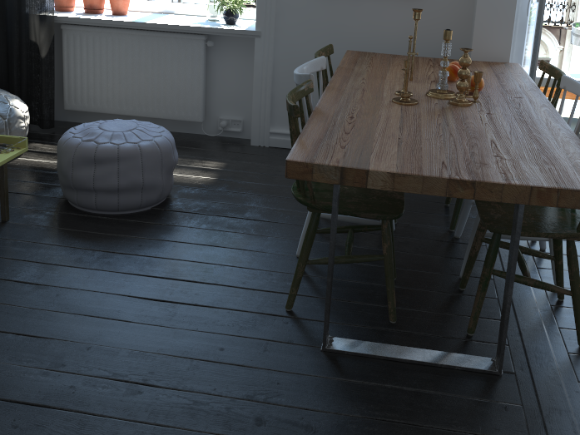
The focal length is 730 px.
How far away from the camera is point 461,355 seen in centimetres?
265

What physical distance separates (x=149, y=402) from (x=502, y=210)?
142cm

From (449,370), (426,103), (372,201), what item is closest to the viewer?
(449,370)

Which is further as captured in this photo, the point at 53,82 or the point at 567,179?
the point at 53,82

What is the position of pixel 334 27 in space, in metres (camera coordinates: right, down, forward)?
(0.28, -1.19, 4.50)

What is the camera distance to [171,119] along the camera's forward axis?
4.93 metres

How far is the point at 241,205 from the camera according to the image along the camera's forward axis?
3.87m

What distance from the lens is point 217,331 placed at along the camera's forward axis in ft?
9.01

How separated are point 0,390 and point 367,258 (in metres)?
1.31

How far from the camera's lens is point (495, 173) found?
2.31m

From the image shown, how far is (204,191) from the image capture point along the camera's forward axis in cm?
403

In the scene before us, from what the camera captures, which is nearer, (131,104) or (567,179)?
(567,179)

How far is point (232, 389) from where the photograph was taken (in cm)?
243

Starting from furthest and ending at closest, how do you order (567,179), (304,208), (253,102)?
(253,102) → (304,208) → (567,179)

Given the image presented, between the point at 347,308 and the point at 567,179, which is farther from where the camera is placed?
the point at 347,308

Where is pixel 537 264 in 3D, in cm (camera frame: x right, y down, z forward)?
(112, 21, 339)

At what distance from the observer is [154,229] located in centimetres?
354

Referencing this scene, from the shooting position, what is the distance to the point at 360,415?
235cm

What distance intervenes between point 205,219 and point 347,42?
1596 millimetres

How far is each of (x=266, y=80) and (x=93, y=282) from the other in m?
2.10

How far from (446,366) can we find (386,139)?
0.80 meters

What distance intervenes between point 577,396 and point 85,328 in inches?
66.5

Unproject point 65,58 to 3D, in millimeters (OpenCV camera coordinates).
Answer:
(-1530, -1074, 4893)
